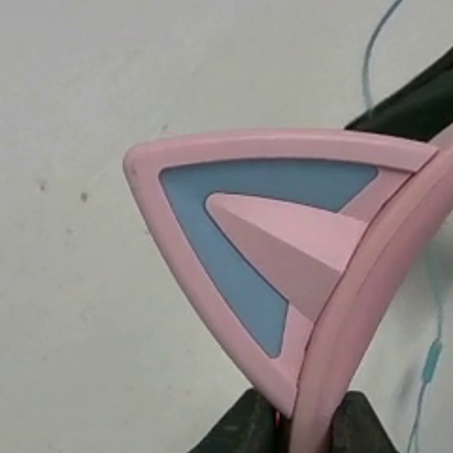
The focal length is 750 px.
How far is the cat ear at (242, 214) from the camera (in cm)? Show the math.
Actual size ≈ 4.2 cm
Edges: (131, 152), (342, 270)
Size in the image = √((342 - 131)² + (270 - 152)²) = 242 px
Distance = focal length · actual size / size in the image = 750 · 4.2 / 242 = 13.0 cm
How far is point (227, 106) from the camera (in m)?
0.497
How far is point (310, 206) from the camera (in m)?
0.134
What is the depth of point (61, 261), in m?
0.464
